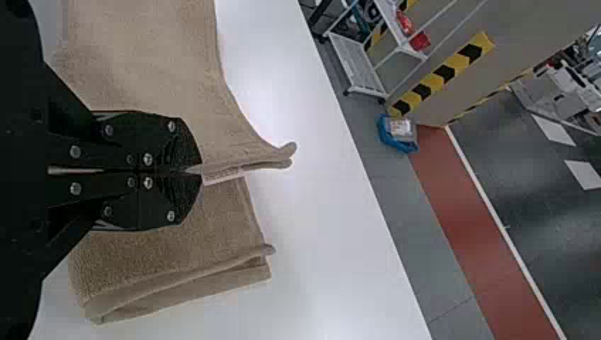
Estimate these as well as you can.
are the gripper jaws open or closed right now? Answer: Closed on the cloth
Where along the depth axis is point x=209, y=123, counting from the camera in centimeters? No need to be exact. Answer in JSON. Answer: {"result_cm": 35}
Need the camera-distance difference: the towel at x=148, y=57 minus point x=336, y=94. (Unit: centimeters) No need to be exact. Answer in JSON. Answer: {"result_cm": -175}
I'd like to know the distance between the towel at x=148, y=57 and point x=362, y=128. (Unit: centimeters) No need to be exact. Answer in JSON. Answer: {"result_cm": 183}
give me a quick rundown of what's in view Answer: A black gripper is holding part of a beige towel over a white table. Beyond the table there's a grey floor with a red strip, a pillar with yellow and black hazard markings, and a white metal rack. A blue container sits on the floor near the pillar.
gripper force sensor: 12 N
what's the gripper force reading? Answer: 12 N
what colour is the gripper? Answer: Black
